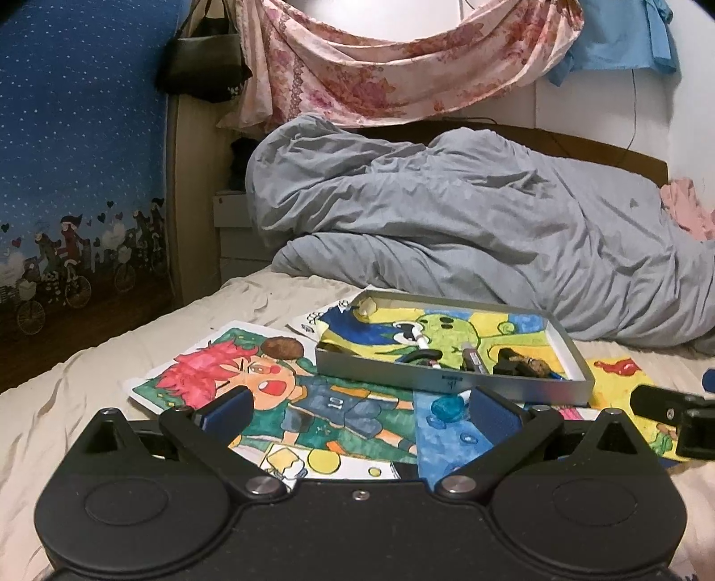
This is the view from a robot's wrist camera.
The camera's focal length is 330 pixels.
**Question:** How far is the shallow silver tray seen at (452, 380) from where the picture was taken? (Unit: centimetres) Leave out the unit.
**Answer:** 36.2

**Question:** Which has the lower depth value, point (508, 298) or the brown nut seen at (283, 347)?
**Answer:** brown nut seen at (283, 347)

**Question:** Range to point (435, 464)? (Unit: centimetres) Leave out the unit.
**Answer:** 26.6

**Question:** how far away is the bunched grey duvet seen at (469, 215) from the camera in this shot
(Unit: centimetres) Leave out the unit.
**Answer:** 63.9

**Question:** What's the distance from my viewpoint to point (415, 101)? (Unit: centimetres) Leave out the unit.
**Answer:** 115.1

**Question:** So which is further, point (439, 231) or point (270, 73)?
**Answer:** point (270, 73)

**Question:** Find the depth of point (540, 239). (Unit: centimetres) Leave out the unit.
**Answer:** 59.7

